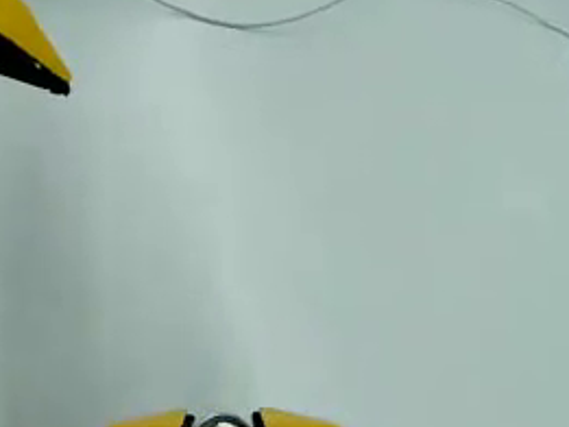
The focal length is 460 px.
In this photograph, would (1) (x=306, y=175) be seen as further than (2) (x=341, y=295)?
Yes

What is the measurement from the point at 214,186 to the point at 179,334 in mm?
76

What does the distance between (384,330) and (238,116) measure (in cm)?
13.6

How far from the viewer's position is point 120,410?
0.152 metres

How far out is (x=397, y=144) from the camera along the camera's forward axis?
249mm

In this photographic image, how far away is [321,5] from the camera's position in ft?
1.077

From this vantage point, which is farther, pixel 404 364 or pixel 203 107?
pixel 203 107

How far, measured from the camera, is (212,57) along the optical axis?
27.5cm

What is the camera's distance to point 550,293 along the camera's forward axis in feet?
0.676

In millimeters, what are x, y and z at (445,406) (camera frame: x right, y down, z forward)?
(68, 79, 169)

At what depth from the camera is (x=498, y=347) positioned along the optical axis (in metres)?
0.187

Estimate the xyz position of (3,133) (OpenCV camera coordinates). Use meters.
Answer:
(-0.156, -0.044, 0.220)

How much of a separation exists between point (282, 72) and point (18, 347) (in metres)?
0.211

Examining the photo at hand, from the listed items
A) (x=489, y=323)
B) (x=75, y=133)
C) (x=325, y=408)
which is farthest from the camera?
(x=75, y=133)

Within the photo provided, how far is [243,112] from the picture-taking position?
0.815 feet

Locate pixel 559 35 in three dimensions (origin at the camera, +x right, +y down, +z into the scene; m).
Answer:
(0.279, -0.170, 0.373)

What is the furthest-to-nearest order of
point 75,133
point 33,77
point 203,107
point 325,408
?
point 203,107 > point 75,133 > point 325,408 > point 33,77

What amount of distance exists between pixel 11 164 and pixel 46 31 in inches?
5.10

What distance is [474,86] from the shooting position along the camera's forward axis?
11.57 inches

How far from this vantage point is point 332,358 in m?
0.177

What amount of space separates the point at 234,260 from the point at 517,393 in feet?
0.465

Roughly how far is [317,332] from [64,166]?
147mm
